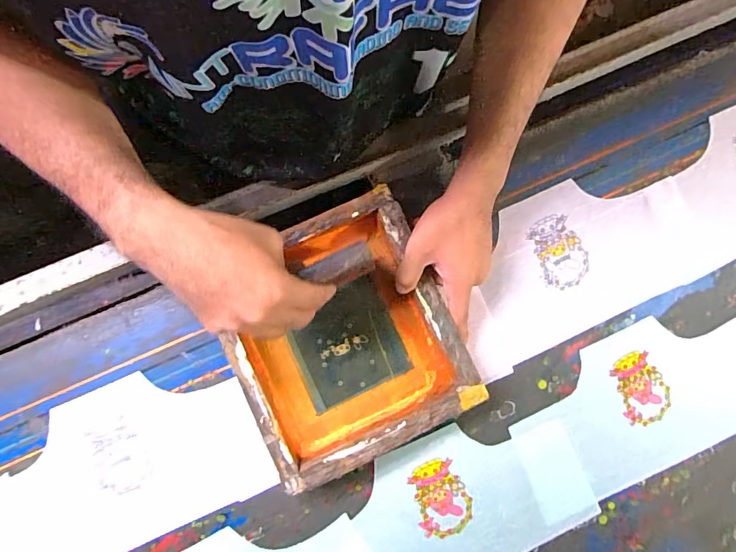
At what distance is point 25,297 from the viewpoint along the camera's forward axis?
0.44 meters

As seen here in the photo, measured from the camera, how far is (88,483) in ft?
1.43

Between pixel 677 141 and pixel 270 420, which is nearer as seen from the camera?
pixel 270 420

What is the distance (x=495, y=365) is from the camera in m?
0.49

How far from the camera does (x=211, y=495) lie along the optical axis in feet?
1.48

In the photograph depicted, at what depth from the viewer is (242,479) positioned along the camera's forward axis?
1.499ft

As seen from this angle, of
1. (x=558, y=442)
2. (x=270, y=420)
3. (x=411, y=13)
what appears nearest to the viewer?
(x=411, y=13)

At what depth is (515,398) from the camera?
49.0 centimetres

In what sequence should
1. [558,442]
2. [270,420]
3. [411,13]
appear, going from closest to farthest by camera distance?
[411,13], [270,420], [558,442]

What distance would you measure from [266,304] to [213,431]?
21.4 centimetres

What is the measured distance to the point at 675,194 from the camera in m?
0.51

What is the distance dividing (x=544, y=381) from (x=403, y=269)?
0.22 metres

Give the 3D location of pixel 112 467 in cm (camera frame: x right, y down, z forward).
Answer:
(-26.2, 19.6, 44.2)

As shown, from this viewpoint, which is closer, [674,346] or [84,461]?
[84,461]

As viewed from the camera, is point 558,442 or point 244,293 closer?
point 244,293

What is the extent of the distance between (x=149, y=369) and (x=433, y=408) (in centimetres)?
30.0

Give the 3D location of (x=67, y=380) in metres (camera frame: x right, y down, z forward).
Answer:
(-0.312, 0.109, 0.447)

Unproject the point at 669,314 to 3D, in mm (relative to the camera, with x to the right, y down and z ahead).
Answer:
(356, 46, 508)

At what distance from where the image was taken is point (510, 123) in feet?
1.30

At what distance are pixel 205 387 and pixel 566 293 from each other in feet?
1.36

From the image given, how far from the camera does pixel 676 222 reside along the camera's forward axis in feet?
1.67

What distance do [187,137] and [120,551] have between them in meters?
0.43

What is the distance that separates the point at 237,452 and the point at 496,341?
1.010 ft
